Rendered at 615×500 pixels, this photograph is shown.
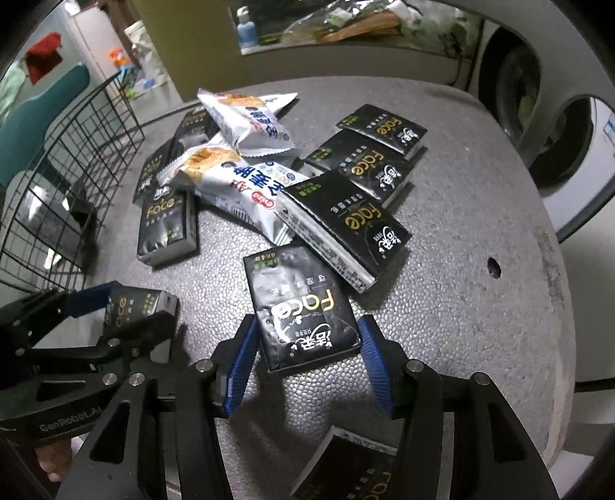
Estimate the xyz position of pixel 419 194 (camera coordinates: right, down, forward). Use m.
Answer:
(0.080, -0.044, 0.152)

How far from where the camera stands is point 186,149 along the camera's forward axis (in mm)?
207

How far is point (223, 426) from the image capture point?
0.108 m

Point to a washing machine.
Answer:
(557, 127)

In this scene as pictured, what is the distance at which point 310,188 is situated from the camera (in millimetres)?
120

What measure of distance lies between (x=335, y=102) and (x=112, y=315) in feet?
0.916

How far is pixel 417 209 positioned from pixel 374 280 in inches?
2.93

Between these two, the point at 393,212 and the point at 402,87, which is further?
the point at 402,87

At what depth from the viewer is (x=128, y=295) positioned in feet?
0.424

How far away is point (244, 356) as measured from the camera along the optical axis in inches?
3.48

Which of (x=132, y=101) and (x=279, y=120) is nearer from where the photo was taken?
(x=279, y=120)

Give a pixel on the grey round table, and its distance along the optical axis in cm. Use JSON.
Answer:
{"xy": [461, 269], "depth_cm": 12.7}

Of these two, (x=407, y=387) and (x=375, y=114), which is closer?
(x=407, y=387)

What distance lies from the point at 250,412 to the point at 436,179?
204 mm

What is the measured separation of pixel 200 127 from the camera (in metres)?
0.194

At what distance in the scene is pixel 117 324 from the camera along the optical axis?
0.121m

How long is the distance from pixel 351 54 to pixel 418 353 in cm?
79.2

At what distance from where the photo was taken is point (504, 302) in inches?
4.46

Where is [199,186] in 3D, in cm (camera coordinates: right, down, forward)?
(-7.0, -4.6, 14.0)
